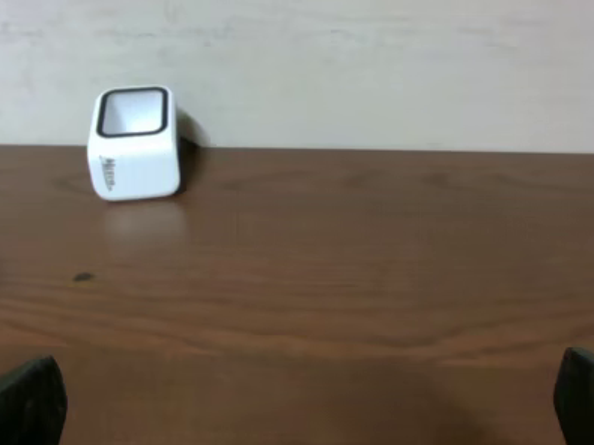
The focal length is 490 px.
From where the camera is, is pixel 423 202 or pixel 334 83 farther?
pixel 334 83

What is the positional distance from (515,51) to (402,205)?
21.8 cm

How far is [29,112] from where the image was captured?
62.8cm

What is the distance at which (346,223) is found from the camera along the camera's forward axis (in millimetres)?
463

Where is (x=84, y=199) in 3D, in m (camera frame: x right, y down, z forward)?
(-0.225, -0.025, 0.519)

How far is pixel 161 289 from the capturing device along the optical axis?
0.386 metres

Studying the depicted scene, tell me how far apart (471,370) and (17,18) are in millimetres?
607

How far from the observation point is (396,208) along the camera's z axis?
1.581 ft

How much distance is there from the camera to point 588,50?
517 mm

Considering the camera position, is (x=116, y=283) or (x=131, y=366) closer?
(x=131, y=366)

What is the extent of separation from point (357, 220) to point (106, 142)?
0.260 meters

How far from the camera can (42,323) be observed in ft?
1.168

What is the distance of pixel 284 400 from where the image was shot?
0.962ft

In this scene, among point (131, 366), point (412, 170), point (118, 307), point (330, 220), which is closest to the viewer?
point (131, 366)

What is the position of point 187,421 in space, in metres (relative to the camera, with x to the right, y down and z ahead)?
(-0.063, 0.115, 0.283)

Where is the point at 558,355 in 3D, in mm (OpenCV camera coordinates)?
(171, 87, 316)

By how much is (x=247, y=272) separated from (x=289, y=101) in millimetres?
263

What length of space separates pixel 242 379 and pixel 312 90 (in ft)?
1.219

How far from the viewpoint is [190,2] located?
53.7cm

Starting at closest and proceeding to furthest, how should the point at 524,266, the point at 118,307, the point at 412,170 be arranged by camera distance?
the point at 118,307, the point at 524,266, the point at 412,170

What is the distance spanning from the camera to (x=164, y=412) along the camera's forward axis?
11.35 inches

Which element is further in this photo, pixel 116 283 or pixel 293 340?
pixel 116 283

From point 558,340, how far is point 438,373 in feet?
0.300
